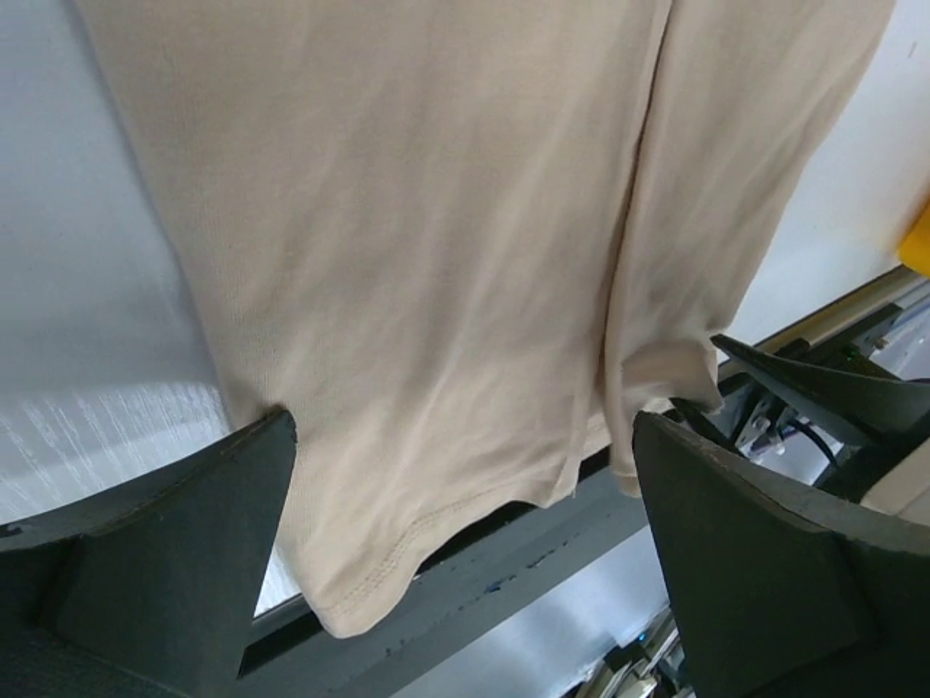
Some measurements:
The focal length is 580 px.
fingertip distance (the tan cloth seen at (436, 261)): 1.8 inches
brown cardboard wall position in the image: not in this picture
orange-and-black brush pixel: not visible
